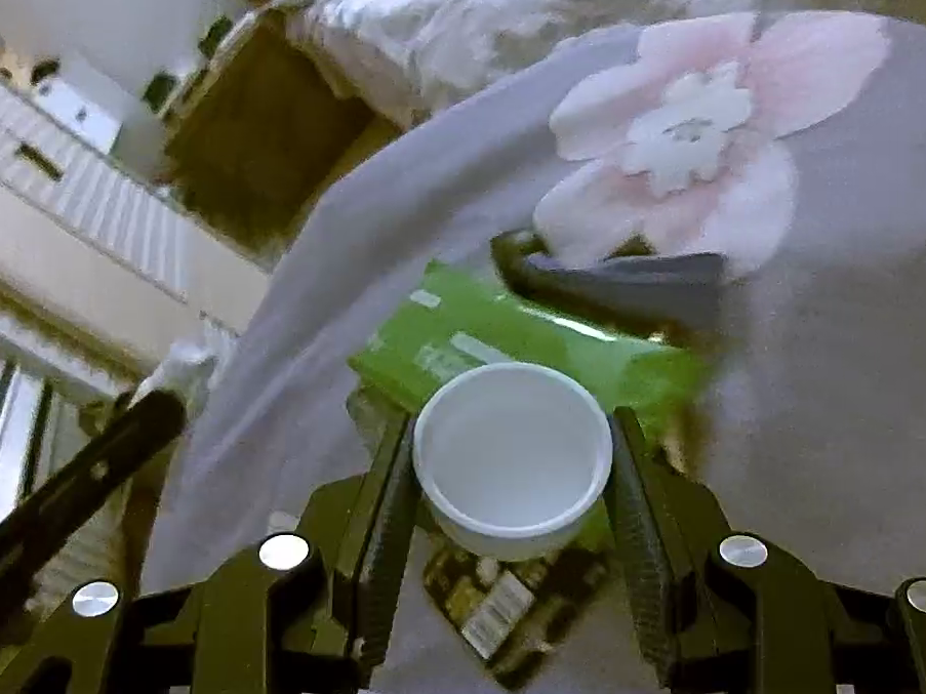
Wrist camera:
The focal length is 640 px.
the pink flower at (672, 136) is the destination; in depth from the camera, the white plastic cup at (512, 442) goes farther
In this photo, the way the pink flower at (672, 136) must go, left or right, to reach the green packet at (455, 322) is left.
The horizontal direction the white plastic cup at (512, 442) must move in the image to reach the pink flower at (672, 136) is right.
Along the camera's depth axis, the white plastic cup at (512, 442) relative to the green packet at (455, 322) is closer.
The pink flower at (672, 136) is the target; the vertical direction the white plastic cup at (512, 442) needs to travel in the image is up.
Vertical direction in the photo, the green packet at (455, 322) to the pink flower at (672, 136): up.
